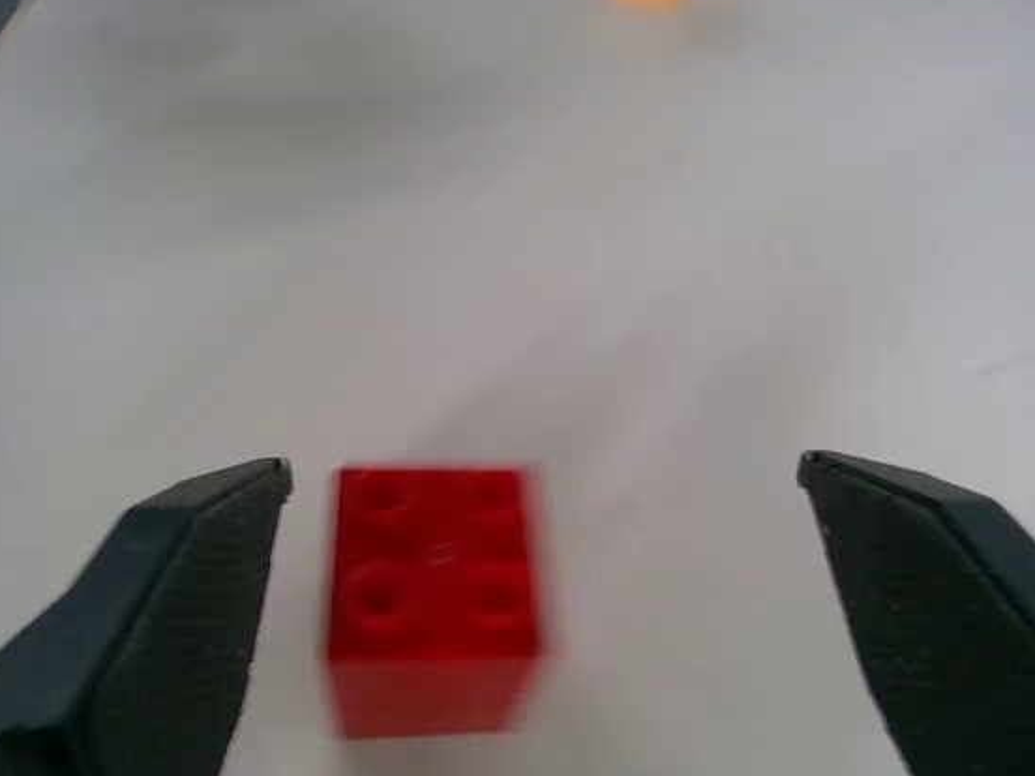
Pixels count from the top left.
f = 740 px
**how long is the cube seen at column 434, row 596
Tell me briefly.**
Roughly 1.9 inches.

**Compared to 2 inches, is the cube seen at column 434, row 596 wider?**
nope

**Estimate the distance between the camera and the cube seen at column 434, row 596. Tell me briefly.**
4.4 inches from the camera.

